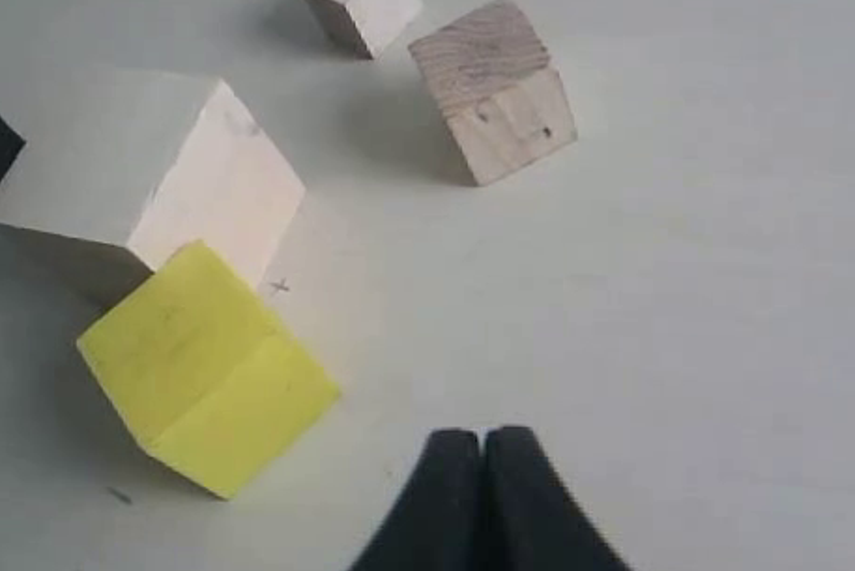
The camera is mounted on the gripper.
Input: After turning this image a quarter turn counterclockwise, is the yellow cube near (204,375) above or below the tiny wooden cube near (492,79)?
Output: Below
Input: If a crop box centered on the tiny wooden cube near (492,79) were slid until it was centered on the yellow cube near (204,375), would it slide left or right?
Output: Left
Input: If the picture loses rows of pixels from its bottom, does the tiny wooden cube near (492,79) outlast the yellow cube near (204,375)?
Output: Yes
